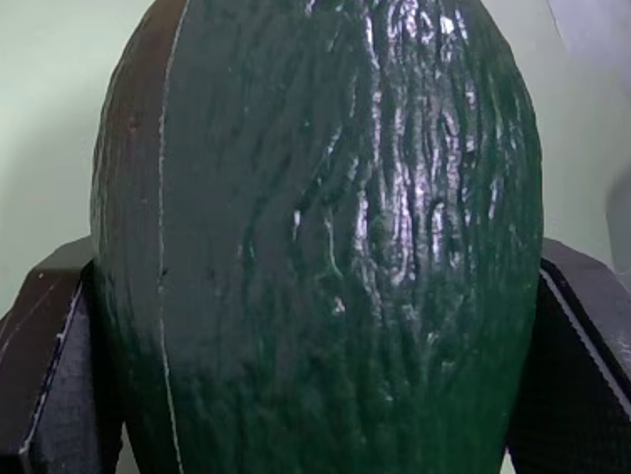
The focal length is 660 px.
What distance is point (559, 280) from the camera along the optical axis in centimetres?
8.1

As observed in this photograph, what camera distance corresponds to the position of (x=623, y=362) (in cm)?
6.9

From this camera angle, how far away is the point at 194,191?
6.4cm

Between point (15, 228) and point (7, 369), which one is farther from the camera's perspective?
point (15, 228)

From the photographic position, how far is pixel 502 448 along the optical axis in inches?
3.01

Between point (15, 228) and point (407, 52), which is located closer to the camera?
point (407, 52)

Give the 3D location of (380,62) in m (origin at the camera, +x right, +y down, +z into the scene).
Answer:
(0.007, -0.018, 0.068)

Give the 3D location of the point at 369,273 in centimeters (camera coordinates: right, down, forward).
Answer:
(0.5, 0.3, 6.3)

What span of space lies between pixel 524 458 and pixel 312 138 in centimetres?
4.9

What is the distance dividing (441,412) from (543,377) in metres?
0.021

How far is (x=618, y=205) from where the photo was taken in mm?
132

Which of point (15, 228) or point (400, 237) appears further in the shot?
point (15, 228)

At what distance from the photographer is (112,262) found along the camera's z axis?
0.069 meters

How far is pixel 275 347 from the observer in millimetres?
62

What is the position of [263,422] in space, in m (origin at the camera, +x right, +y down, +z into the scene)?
(-0.005, 0.017, 0.062)

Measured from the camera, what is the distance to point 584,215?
12.9 centimetres

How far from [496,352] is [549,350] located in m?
0.013

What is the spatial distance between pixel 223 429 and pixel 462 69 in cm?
4.4

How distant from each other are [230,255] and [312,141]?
0.014 meters

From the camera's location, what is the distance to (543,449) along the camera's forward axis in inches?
3.20
